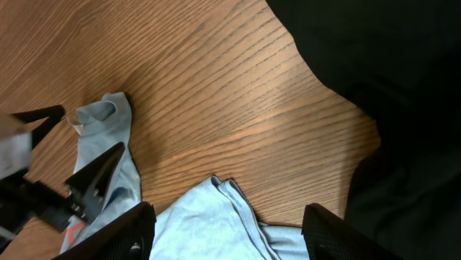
- hand lateral shift for the dark garment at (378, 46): Right by 120 millimeters.
- Own-frame vertical end effector shift toward the dark garment: Up.
- the dark garment offset from fingertips along pointing direction: 127 millimeters.
